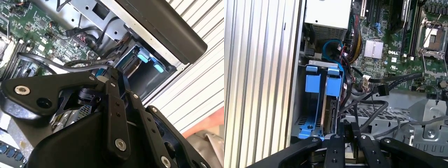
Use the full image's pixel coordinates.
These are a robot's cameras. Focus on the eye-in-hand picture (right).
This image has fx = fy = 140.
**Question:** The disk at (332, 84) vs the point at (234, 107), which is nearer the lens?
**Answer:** the disk at (332, 84)

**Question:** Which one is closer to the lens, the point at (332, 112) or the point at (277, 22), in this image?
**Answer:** the point at (332, 112)

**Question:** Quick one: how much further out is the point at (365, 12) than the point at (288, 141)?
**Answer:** 13.1 centimeters

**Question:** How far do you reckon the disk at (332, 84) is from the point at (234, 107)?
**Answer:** 29.8 centimeters

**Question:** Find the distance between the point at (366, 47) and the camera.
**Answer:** 33.9 centimeters

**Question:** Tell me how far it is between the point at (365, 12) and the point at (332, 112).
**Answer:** 26.0 centimeters

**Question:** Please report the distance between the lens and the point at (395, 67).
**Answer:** 35.5 centimeters

